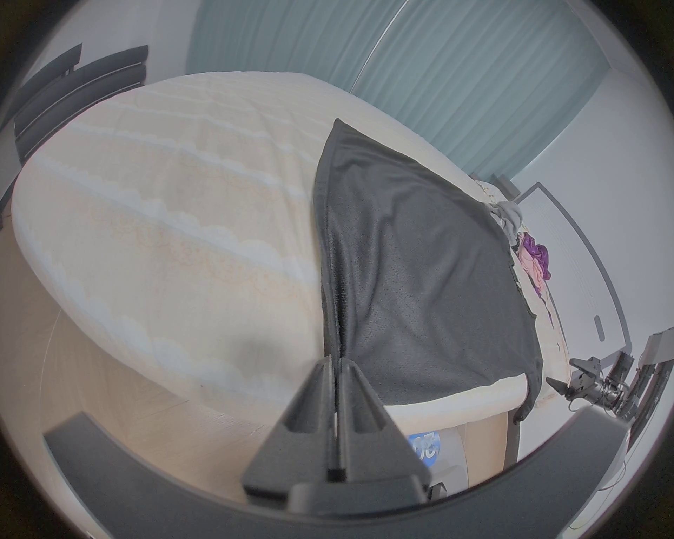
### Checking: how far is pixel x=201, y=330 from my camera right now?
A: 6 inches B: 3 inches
B

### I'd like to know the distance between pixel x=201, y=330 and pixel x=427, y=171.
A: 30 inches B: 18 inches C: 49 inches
B

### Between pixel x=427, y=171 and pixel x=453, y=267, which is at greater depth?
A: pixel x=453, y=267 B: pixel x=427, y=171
B

